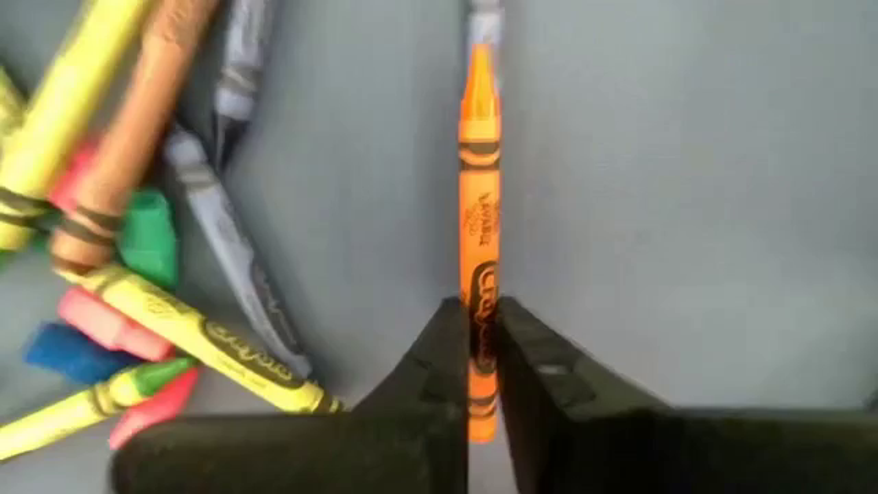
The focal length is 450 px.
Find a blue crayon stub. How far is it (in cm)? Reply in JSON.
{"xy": [62, 350], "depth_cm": 10.3}
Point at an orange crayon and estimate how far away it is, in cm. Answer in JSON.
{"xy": [480, 104], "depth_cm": 9.3}
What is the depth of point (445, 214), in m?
0.12
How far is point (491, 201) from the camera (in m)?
0.10
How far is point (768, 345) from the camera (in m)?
0.15
